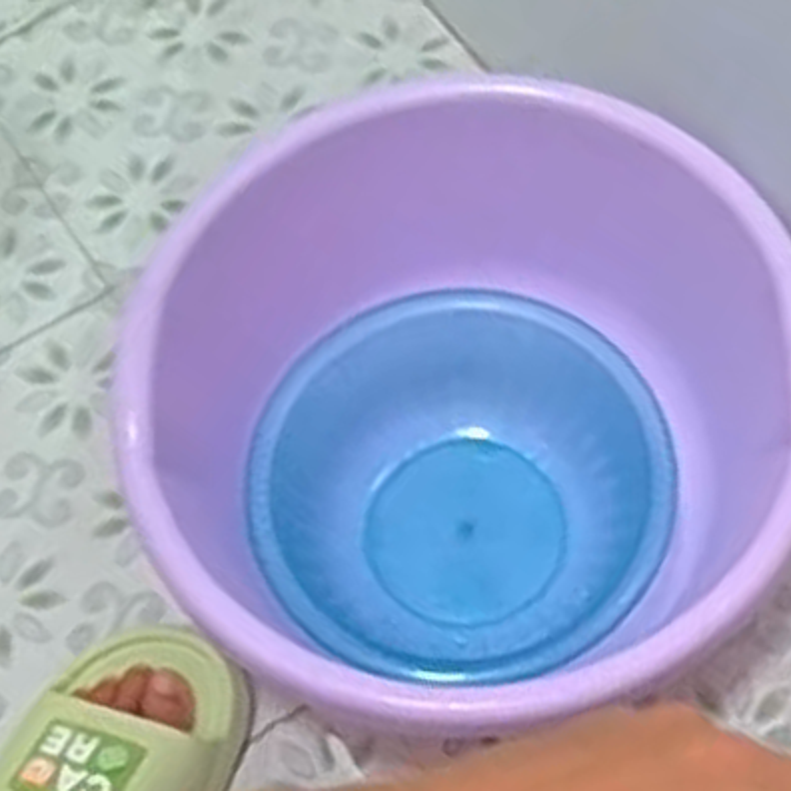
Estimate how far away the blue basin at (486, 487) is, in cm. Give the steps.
Edge pixels: (246, 487), (675, 487)
Physical size ≈ 23.8 cm
Size in pixels = 675 - 246 = 429 px
Focal length ≈ 1480 px
Distance = focal length * physical size / size in pixels = 1480 * 23.8 / 429 = 82.1 cm
